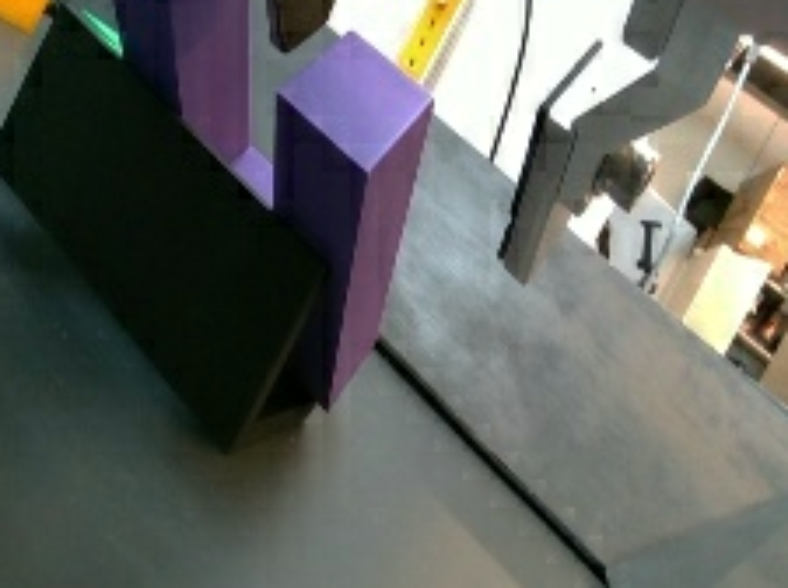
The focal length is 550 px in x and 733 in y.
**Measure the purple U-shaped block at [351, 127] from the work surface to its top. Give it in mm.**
90

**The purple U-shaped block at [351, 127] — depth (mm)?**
135

